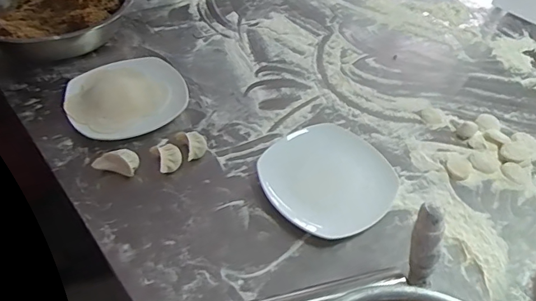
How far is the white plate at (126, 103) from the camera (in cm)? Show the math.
Endpoints: (66, 116), (184, 80)
Actual size ≈ 20.3 cm
Size in pixels = √((184 − 66)² + (116 − 80)²) = 123 px
Focal length ≈ 440 px
Distance from the camera = focal length × actual size / size in pixels = 440 × 20.3 / 123 = 72.6 cm
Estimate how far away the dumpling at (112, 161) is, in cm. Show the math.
Endpoints: (96, 158), (137, 168)
Actual size ≈ 6.1 cm
Size in pixels = √((137 − 96)² + (168 − 158)²) = 42 px
Distance from the camera = focal length × actual size / size in pixels = 440 × 6.1 / 42 = 63.9 cm
